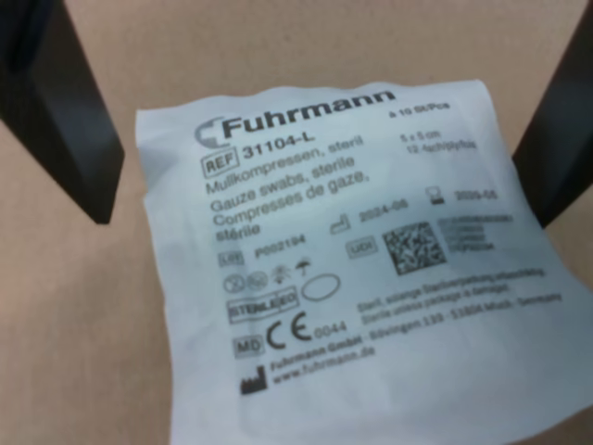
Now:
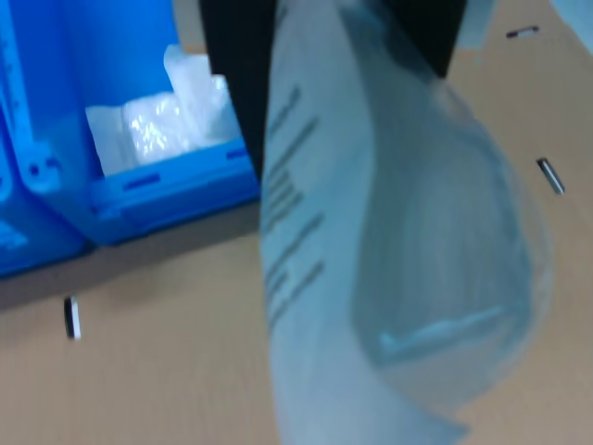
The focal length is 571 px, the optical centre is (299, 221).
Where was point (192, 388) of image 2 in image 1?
out of view
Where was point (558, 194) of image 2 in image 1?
out of view
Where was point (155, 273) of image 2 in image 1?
out of view
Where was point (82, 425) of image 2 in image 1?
out of view
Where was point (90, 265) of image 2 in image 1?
out of view
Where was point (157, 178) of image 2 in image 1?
out of view
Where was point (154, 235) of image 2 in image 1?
out of view
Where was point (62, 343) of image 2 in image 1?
out of view
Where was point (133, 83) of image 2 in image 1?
out of view
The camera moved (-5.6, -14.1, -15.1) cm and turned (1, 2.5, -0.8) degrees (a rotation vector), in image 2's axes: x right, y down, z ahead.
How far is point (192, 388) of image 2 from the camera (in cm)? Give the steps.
Same point in image 1: out of view, so can't triangulate
Estimated depth ~ 32.3 cm
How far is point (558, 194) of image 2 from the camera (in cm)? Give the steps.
Same point in image 1: out of view, so can't triangulate
Estimated depth ~ 37.3 cm
